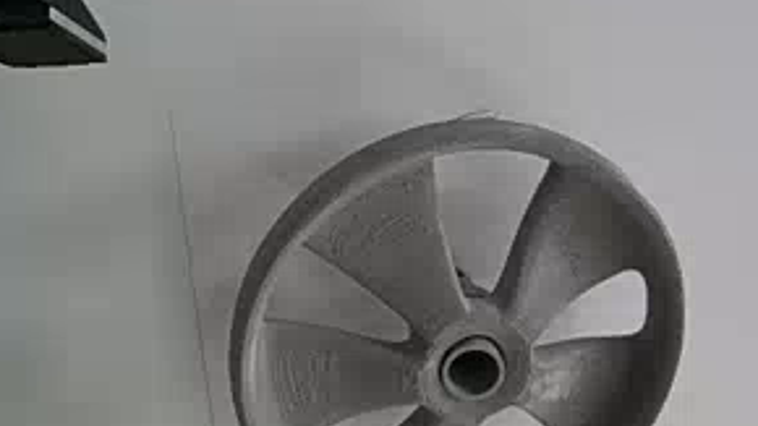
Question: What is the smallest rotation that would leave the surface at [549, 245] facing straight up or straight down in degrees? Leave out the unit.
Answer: 17

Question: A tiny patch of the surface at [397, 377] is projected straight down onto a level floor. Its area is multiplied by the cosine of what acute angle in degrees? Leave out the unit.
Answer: 15

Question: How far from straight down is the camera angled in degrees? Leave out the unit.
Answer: 14

